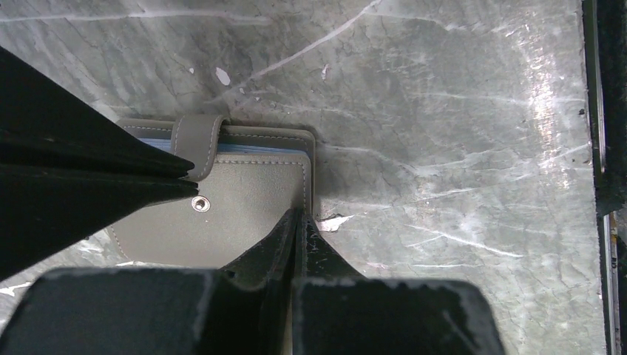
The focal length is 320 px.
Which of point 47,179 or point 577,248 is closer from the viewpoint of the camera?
point 47,179

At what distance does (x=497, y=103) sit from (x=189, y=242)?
15.6 centimetres

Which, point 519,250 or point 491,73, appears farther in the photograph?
point 519,250

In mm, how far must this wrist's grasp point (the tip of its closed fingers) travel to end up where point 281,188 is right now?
16

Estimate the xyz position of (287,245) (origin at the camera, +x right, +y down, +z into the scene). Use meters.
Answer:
(-0.007, 0.020, 0.097)

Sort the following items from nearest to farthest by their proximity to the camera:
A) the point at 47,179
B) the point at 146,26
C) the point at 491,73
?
the point at 47,179, the point at 491,73, the point at 146,26

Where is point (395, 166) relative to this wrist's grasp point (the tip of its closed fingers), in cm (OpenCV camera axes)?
(4.3, -2.3, -0.6)

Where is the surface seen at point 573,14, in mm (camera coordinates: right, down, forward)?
(87, -55, 106)

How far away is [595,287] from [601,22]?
117 mm

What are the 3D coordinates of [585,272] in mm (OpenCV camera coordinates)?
(125, 43, 145)

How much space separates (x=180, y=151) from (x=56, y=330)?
11.2 centimetres

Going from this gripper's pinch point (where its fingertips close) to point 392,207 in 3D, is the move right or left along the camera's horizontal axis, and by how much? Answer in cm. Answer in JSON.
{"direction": "right", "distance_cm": 4.4}

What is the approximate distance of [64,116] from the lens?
0.08 m

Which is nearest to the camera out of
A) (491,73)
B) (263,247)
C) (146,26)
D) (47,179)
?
(47,179)

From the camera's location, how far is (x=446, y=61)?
4.74 inches

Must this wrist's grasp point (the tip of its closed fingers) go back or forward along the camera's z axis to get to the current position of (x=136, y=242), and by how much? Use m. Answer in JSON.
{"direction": "forward", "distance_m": 0.022}

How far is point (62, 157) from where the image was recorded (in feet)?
0.25

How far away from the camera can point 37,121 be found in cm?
7.1

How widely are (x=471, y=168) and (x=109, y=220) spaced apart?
13.4 centimetres

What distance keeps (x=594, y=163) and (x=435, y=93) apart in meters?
0.07

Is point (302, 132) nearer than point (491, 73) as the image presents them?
No

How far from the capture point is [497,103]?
0.12 m

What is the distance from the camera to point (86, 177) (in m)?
0.08

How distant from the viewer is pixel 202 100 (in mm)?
151

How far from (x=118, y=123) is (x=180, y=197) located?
84mm

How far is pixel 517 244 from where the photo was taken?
0.481 ft

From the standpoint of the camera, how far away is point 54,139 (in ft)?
0.24
